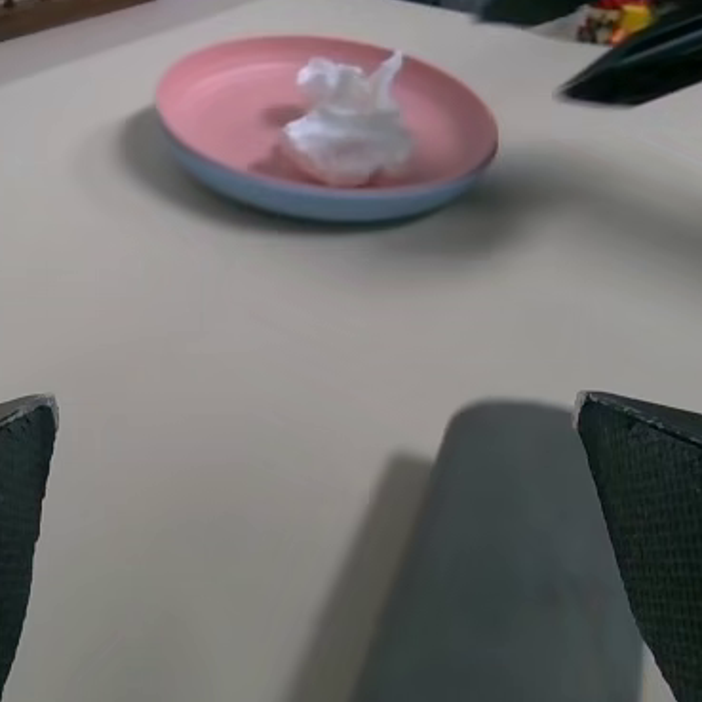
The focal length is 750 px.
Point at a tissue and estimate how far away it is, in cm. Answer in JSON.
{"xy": [351, 141], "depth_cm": 38.3}
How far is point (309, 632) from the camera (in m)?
0.202
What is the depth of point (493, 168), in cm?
43.2
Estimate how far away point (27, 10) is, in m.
0.605
